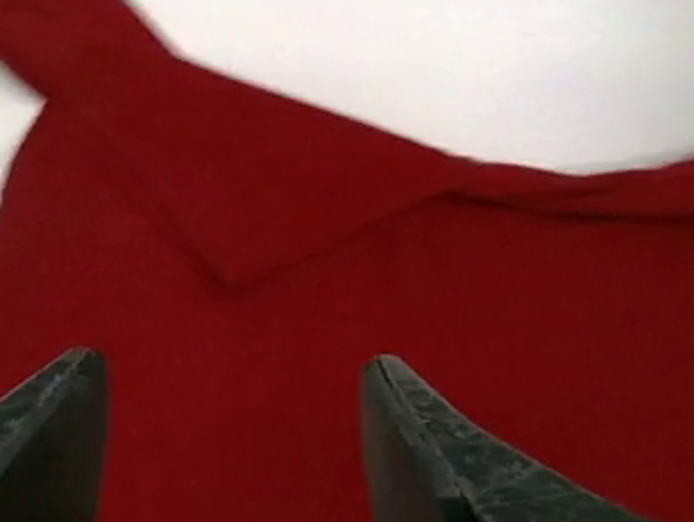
Order point (259, 384) and point (425, 502) by distance to the camera: which is closest?
Answer:
point (425, 502)
Tell me how far into the scene point (468, 339) sits, measured from the camera. (in mm)
Answer:
366 millimetres
Compute the norm of the vector from point (468, 339) to point (7, 461). (in mm)
Answer:
286 millimetres
Between point (259, 384) and point (425, 502), what's the distance, in mm?
Answer:
266 millimetres
Please tell me the depth of point (94, 237) as seen from the camera. (in mm)
Answer:
351 millimetres
Now find how far point (352, 37) is from point (94, 237). (in mm)
Answer:
140 millimetres
